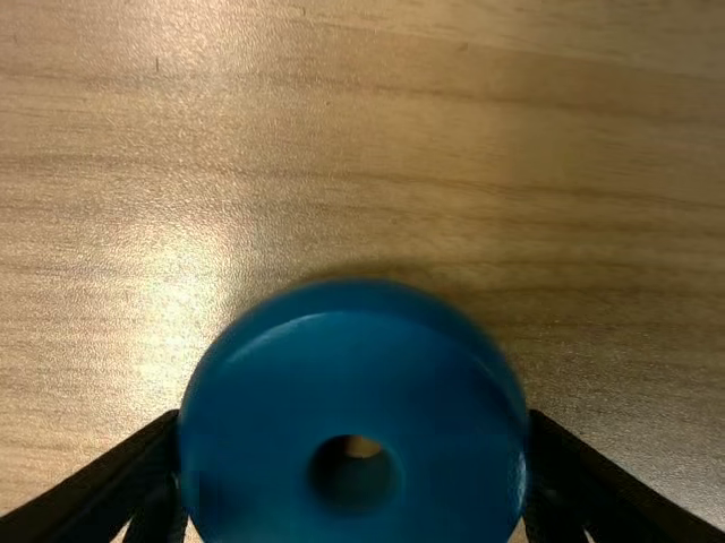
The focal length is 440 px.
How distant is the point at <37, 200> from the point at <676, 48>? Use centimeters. 12.6 cm.
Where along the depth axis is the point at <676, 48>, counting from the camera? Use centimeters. 7.9 cm.
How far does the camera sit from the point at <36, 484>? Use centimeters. 10.0 cm.
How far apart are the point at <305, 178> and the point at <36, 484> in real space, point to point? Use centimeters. 9.4 cm.
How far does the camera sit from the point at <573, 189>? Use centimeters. 8.5 cm.
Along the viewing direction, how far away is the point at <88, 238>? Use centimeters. 8.9 cm.
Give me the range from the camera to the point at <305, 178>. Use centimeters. 8.5 cm.
